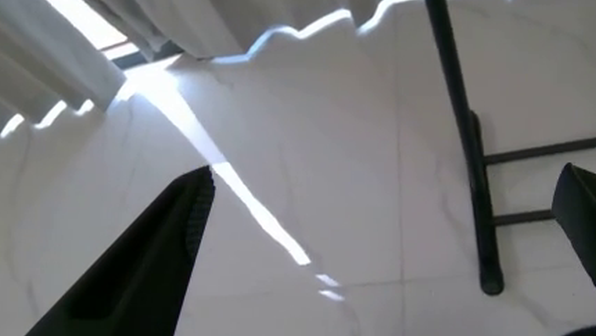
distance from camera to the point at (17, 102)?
170.9 cm
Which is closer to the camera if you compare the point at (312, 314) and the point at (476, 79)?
the point at (312, 314)
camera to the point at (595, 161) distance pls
81.1 cm
